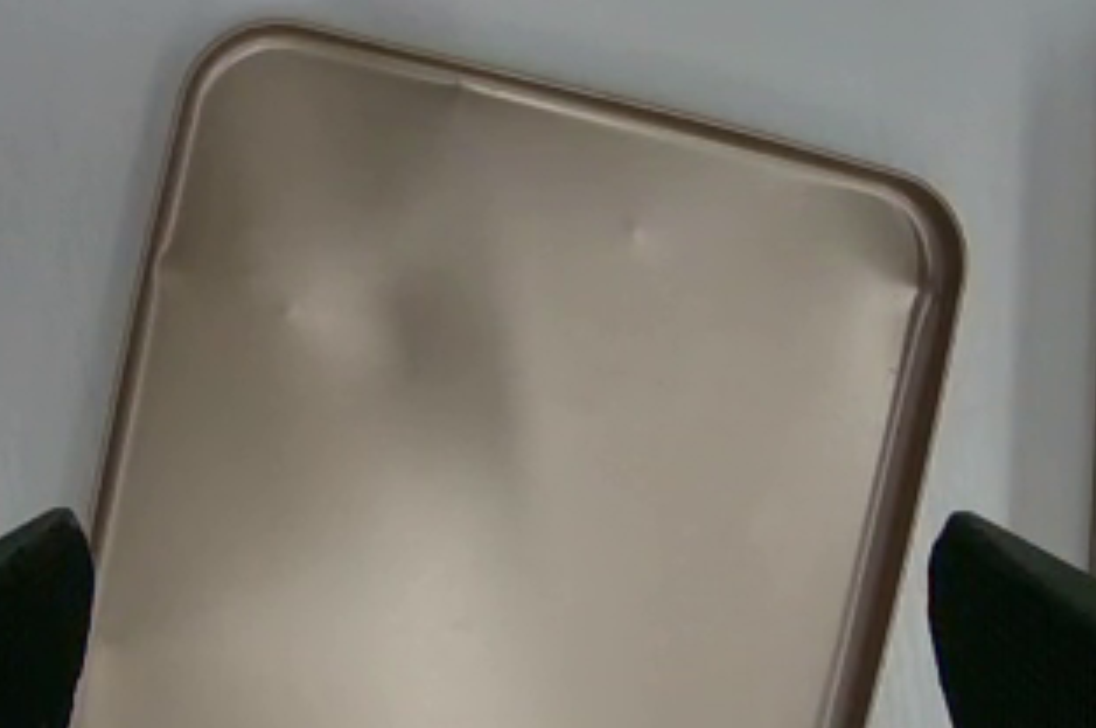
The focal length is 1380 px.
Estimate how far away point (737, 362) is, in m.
0.328
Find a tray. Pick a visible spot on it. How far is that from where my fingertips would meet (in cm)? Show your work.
Where the fingertips would meet: pixel (508, 554), depth ~ 14.9 cm
Tray: pixel (530, 393), depth ~ 31.9 cm
Forward = object depth - fingertip depth = 31.9 - 14.9 = 17.0 cm
Right of the fingertips ~ 0.1 cm
Down from the fingertips ~ -1.6 cm
Total distance = sqrt(forward**2 + right**2 + down**2) = sqrt(17.0**2 + 0.1**2 + (-1.6)**2) = 17.1 cm
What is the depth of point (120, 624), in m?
0.305
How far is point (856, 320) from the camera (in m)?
0.334
